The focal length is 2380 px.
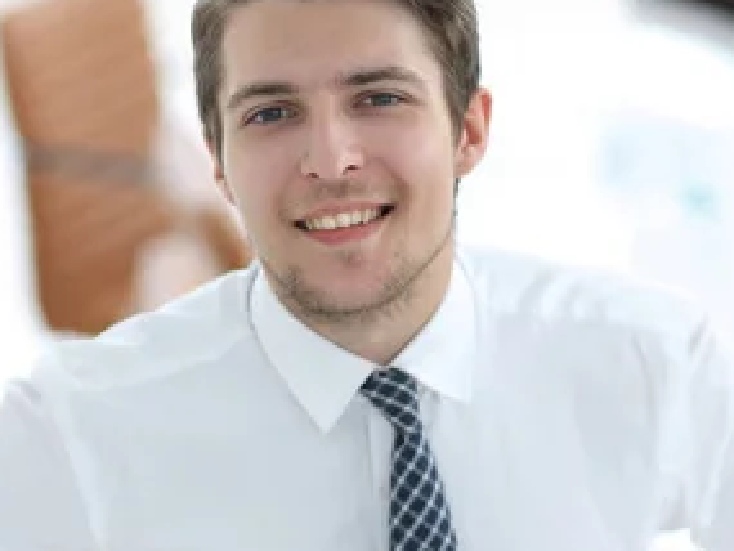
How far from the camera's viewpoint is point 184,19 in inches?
242

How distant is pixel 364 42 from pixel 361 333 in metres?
0.22

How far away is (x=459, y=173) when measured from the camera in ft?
5.59

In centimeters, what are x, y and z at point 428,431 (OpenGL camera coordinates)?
(4, -11, -170)

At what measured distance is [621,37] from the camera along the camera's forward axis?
3.91 metres

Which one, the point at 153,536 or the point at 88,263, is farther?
the point at 88,263

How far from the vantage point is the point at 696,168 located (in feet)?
10.8

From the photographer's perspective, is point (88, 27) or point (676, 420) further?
point (88, 27)

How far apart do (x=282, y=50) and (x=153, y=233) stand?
7.21 ft

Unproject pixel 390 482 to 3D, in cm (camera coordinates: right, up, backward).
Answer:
(2, -15, -168)

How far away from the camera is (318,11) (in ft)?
5.16

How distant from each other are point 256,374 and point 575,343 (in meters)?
0.23

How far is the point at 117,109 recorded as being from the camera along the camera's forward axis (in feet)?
12.3

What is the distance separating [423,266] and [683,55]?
217 cm

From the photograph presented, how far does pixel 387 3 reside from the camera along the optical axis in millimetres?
1585

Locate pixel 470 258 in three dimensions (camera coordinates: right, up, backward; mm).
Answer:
(77, 12, -1775)

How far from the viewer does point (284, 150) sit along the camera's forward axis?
5.19ft

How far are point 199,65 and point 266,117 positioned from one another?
0.09m

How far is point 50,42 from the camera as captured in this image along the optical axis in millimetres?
3613

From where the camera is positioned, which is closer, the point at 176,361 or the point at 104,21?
the point at 176,361

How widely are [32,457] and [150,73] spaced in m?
2.20
